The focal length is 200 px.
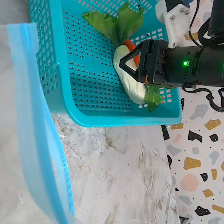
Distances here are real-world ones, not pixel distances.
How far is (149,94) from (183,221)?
0.464 metres

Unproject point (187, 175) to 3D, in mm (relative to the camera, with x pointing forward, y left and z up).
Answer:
(697, -247, -201)

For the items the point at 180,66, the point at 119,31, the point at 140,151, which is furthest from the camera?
the point at 140,151

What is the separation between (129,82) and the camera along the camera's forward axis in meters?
0.453

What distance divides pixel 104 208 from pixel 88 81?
0.234 m

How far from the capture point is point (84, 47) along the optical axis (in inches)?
16.14

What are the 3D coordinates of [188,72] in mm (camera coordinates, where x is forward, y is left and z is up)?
(337, -115, 55)

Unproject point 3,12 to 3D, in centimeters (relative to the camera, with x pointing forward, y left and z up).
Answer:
(28.3, 15.5, 13.0)

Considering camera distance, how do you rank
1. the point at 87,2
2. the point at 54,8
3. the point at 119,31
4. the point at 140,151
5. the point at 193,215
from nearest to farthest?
the point at 54,8 → the point at 87,2 → the point at 119,31 → the point at 140,151 → the point at 193,215

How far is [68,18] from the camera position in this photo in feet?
1.281

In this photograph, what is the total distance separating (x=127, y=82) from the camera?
45.3 cm

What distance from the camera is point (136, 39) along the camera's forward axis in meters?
0.541

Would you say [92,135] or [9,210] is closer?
[9,210]

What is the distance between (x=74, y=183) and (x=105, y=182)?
82 mm

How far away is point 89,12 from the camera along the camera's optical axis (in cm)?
42.8

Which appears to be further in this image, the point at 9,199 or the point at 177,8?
the point at 177,8

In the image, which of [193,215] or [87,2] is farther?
[193,215]

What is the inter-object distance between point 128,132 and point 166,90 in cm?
12.8

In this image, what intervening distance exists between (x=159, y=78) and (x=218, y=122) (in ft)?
1.217

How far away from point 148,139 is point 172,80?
23.8 cm

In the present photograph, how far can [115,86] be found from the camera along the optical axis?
471mm

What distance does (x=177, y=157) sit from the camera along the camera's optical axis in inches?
27.83

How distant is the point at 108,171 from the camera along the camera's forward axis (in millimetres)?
408
